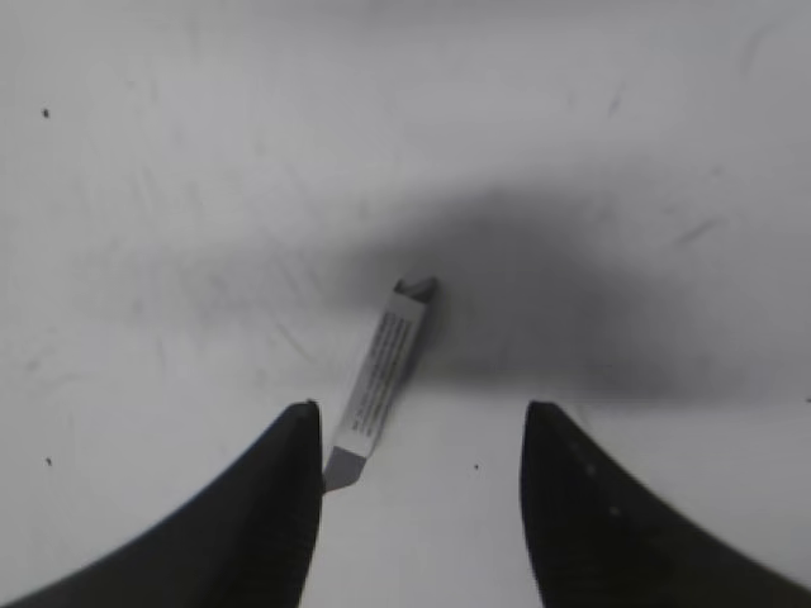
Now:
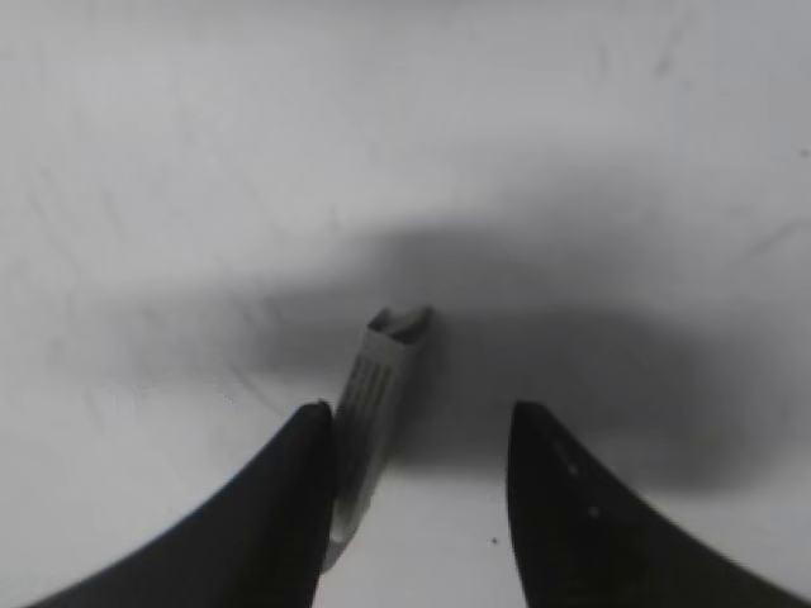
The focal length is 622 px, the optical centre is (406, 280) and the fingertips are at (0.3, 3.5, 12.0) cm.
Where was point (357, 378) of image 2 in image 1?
[385, 330]
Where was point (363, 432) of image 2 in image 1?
[387, 373]
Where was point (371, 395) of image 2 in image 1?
[396, 342]
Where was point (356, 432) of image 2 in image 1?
[383, 373]
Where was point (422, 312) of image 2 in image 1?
[430, 282]
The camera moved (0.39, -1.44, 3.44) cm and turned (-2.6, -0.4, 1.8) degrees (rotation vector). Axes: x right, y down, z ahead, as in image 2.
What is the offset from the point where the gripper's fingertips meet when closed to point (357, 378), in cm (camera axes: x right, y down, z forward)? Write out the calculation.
Match in image 1: (385, 330)
Lens distortion: small
Corrected for the turn = (385, 330) rotated by (2.6, 0.4, -1.8) degrees = (391, 302)
Disparity in y = 302 - 378 = -76 px
Pixels from centre = 302 - 280 = 22 px
Depth = (focal length * move down - pixels from centre * move ahead) / disparity = (622 * (-1.44) - 22 * 3.44) / (-76) = (-895.68 - 75.68) / (-76) = -971.36 / (-76) = 12.8 cm
Right of the camera = (x - centre x) * depth / focal length = (357 - 406) * 12.8 / 622 = -1.0 cm
Down from the camera = (y - centre y) * depth / focal length = (378 - 280) * 12.8 / 622 = 2.0 cm
Offset = (right, down, depth) - fingertips = (-1.0, 2.0, 12.8) - (0.3, 3.5, 12.0) = (-1.3, -1.5, 0.8) cm
If I closed now, would that point be between the fingertips? maybe
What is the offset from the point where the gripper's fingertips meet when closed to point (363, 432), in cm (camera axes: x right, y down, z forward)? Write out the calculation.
Match in image 1: (387, 373)
Lens distortion: small
Corrected for the turn = (387, 373) rotated by (2.6, 0.4, -1.8) degrees = (394, 345)
Disparity in y = 345 - 432 = -87 px
Pixels from centre = 345 - 280 = 65 px
Depth = (focal length * move down - pixels from centre * move ahead) / disparity = (622 * (-1.44) - 65 * 3.44) / (-87) = (-895.68 - 223.6) / (-87) = -1119.28 / (-87) = 12.9 cm
Right of the camera = (x - centre x) * depth / focal length = (363 - 406) * 12.9 / 622 = -0.9 cm
Down from the camera = (y - centre y) * depth / focal length = (432 - 280) * 12.9 / 622 = 3.2 cm
Offset = (right, down, depth) - fingertips = (-0.9, 3.2, 12.9) - (0.3, 3.5, 12.0) = (-1.2, -0.3, 0.9) cm
If I closed now, would that point be between the fingertips? maybe
